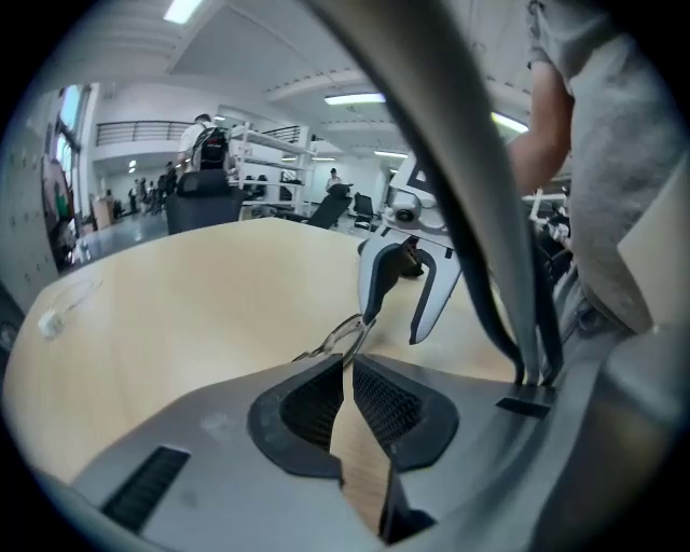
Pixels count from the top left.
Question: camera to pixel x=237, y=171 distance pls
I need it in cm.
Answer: The camera is 204.7 centimetres from pixel x=237, y=171.

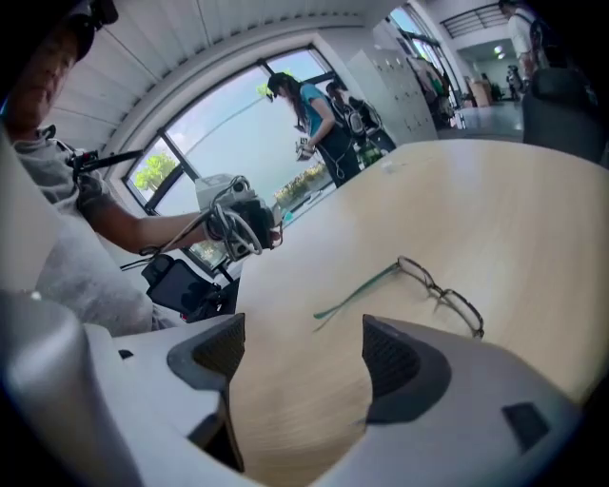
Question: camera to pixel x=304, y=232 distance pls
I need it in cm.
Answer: The camera is 46.0 centimetres from pixel x=304, y=232.

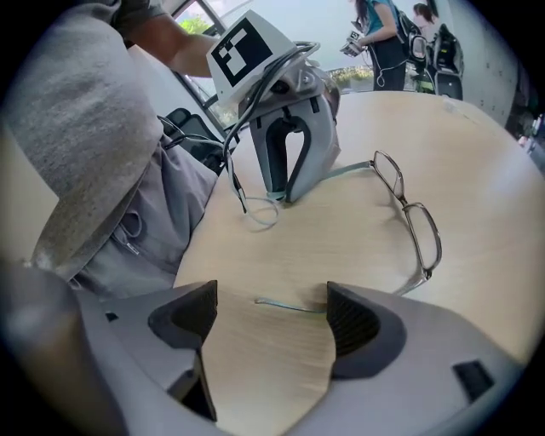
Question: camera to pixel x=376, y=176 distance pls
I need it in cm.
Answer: The camera is 12.2 centimetres from pixel x=376, y=176.

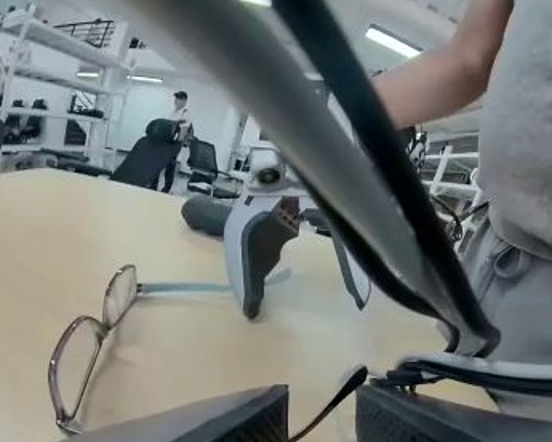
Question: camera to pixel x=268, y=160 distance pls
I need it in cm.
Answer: The camera is 21.1 centimetres from pixel x=268, y=160.

